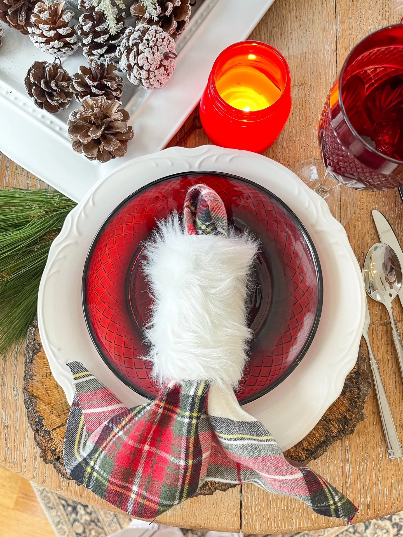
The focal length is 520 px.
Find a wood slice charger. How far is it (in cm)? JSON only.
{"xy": [56, 412], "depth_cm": 44.8}
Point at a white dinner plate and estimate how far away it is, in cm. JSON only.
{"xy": [323, 231], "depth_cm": 42.3}
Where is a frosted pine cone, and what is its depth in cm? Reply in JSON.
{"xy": [100, 129], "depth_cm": 44.6}
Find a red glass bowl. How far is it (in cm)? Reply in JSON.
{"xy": [266, 304], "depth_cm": 40.9}
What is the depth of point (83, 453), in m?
0.389
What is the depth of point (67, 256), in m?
0.416
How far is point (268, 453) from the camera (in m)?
0.374
